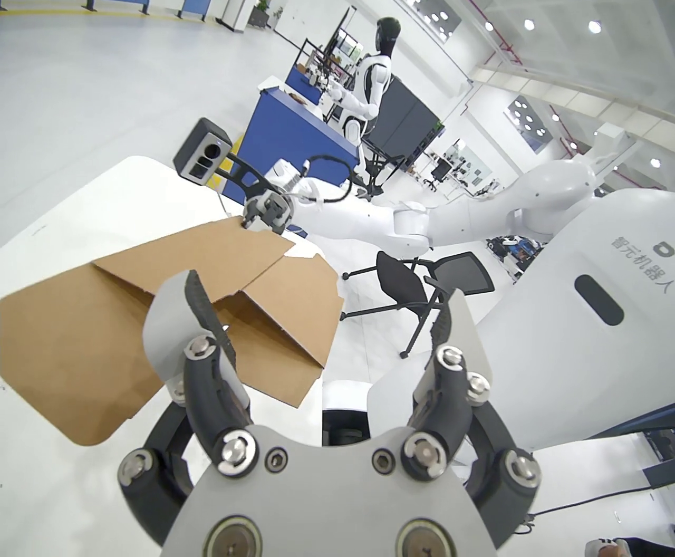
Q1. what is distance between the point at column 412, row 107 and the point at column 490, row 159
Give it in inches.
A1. About 101.6 in.

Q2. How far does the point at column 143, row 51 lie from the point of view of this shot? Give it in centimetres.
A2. About 257.9 cm.

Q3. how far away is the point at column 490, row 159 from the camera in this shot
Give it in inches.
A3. About 232.1 in.

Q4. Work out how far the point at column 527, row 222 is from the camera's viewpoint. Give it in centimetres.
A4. About 44.7 cm.

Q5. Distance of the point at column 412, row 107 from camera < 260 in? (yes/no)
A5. Yes.

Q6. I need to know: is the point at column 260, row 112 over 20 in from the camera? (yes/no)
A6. Yes.

